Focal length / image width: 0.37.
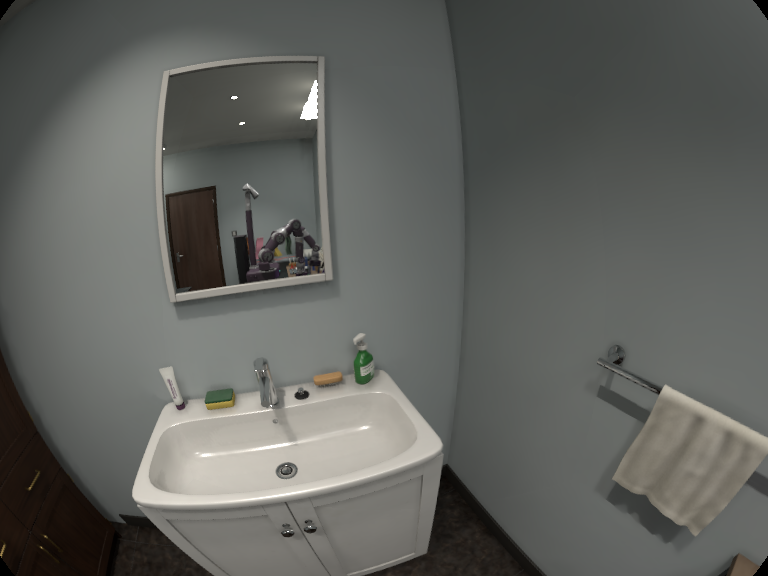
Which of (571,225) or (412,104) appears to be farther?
(412,104)

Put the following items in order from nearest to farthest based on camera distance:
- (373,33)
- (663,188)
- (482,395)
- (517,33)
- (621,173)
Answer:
1. (663,188)
2. (621,173)
3. (517,33)
4. (373,33)
5. (482,395)

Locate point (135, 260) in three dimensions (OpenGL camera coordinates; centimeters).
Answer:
(-72.7, 8.0, -59.8)

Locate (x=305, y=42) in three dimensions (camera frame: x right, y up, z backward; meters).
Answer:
(-0.244, 0.763, -0.619)

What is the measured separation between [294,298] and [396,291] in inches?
13.06

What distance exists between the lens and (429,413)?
1.135m

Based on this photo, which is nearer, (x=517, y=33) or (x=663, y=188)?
(x=663, y=188)

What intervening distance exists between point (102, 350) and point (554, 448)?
1478mm

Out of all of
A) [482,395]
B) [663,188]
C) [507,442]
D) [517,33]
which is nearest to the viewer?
[663,188]

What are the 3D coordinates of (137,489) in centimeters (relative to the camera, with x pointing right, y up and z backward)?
(-58.1, -47.5, -35.6)

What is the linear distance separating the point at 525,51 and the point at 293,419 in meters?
1.285

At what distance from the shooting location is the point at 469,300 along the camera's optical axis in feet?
3.326

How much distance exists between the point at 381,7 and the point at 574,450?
1563 mm

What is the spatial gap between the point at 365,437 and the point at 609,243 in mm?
856

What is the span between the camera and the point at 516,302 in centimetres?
78.8

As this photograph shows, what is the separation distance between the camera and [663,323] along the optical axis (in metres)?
0.365

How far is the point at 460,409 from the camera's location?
114.4 centimetres

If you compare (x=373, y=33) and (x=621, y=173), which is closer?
(x=621, y=173)

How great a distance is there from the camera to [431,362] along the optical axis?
3.492 ft

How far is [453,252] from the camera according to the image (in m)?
0.983

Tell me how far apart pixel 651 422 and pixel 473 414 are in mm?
787

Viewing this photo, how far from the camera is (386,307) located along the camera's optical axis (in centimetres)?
93.4

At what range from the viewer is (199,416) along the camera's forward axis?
2.187ft
